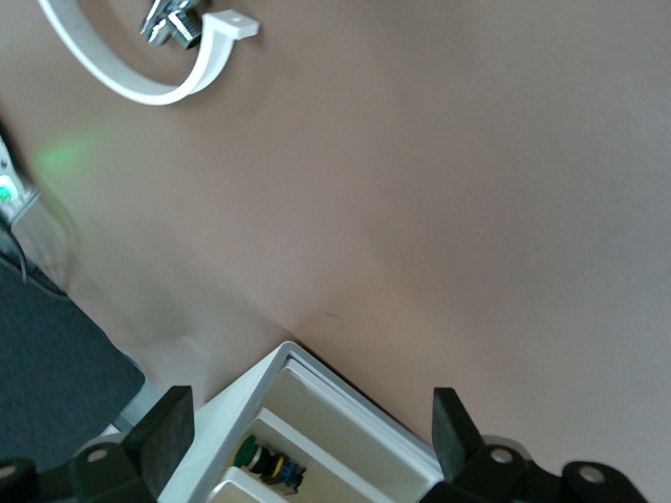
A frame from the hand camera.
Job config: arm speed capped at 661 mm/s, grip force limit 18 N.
Compute the depth of the green-capped button at <267, 463> in camera coordinates. (Unit: metres)
0.461 m
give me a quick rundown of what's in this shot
An open black gripper is over a plain beige-brown surface, with a white compartmented bin holding a green-capped part at the bottom, a white curved piece with a shiny metal part at top left, and a dark grey object and a green light on the left.
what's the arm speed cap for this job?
661 mm/s
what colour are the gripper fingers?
The gripper fingers are black.
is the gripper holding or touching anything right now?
No, the gripper is open and nothing is between its fingers.
